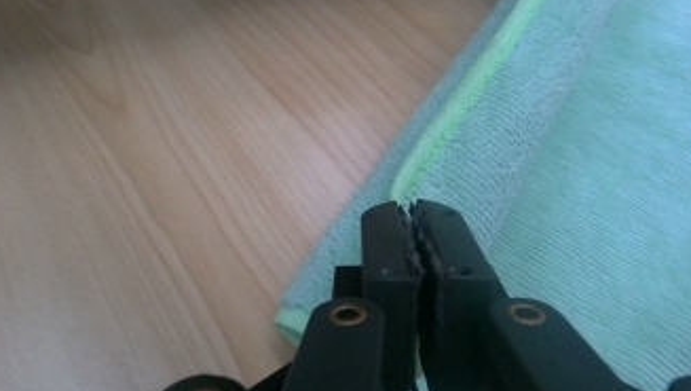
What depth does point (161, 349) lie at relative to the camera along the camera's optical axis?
14.7 cm

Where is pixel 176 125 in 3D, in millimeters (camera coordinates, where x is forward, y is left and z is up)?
(192, 69, 28)

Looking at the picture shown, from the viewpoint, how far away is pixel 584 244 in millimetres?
159

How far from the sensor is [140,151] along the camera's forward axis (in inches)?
7.33

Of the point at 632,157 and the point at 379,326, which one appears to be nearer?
the point at 379,326

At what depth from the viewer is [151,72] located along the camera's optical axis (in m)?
0.21

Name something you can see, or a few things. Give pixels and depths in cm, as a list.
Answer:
- cloth (660, 151): 17.7 cm

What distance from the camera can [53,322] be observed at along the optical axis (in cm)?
15.3

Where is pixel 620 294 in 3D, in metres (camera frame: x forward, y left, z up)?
(0.145, -0.090, -0.033)

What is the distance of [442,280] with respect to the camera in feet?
0.24

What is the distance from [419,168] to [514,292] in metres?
0.05

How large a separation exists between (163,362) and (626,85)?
0.690 ft

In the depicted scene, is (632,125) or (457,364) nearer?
(457,364)

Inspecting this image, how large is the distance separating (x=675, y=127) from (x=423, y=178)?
0.12 meters

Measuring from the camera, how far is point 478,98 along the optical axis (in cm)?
16.2

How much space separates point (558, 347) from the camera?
0.199ft

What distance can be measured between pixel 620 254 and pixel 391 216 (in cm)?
10.7

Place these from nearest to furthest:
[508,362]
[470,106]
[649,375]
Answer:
[508,362]
[649,375]
[470,106]
